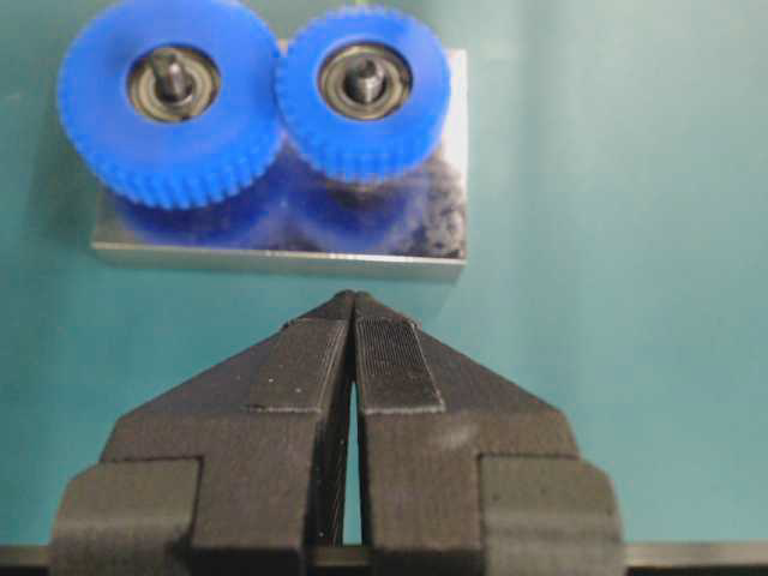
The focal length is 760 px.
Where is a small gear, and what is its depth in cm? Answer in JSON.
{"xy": [313, 127], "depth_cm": 25.6}
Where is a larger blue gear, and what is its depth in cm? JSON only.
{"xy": [107, 137], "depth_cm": 26.0}
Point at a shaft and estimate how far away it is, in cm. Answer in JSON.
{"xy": [365, 83], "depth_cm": 26.1}
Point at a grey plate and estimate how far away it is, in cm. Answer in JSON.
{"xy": [277, 256], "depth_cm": 30.0}
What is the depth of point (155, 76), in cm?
26.0
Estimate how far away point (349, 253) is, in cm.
30.1
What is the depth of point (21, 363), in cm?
29.8
